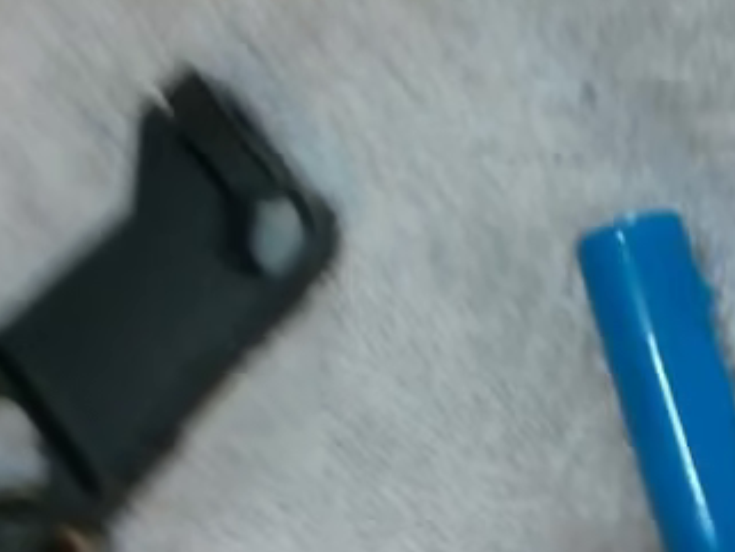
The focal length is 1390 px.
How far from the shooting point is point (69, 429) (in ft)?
0.794

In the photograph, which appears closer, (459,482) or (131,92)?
(459,482)

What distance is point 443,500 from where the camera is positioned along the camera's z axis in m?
0.236

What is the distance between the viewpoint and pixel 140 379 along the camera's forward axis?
0.787 feet

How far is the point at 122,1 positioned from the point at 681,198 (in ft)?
0.348

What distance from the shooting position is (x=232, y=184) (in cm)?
23.9

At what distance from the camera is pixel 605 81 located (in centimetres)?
23.2

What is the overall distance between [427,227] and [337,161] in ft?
0.065

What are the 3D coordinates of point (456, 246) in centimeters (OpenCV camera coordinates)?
(1.5, -0.5, 23.8)

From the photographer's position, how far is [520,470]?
0.232m

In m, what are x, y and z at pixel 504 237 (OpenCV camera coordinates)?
(0.023, -0.007, 0.236)

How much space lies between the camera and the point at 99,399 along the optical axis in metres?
0.241

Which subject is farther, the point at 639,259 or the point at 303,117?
the point at 303,117

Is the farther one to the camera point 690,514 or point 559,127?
point 559,127

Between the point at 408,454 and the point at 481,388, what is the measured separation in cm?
1.7

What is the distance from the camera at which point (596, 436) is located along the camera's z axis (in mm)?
229

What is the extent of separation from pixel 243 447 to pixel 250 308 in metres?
0.027
